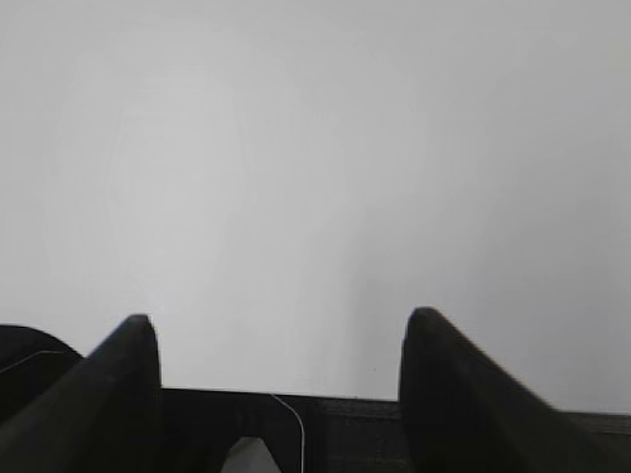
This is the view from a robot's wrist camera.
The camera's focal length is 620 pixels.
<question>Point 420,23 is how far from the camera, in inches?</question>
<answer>The camera is 10.8 inches from point 420,23.</answer>
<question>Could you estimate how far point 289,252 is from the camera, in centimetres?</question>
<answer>Somewhere near 27.0 centimetres.</answer>
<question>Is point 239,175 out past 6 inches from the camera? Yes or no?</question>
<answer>yes</answer>
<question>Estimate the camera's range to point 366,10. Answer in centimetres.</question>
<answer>Approximately 27.5 centimetres.</answer>
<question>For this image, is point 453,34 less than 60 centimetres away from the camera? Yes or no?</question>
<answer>yes</answer>
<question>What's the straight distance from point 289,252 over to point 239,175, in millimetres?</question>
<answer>Roughly 41 millimetres.</answer>
